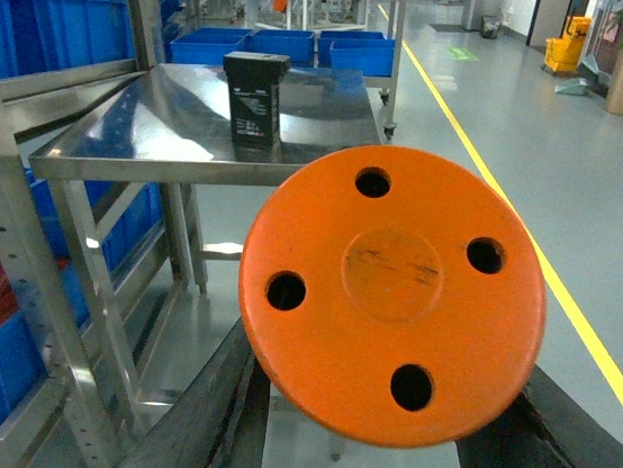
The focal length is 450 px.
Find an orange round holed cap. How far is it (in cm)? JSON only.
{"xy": [393, 294], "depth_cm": 6.5}
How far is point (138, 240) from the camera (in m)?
1.41
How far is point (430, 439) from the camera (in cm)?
6.2
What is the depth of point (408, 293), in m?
0.07
